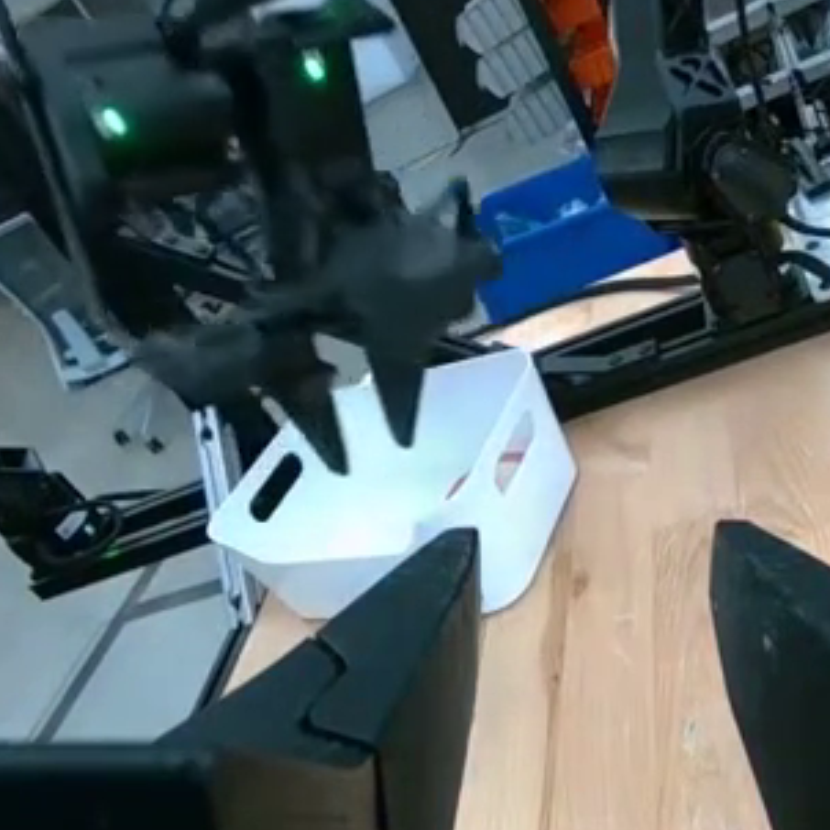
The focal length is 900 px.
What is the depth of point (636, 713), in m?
0.383
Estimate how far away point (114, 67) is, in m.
0.334
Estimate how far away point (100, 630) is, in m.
2.495
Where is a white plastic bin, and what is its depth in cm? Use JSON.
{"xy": [322, 529], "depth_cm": 58.0}
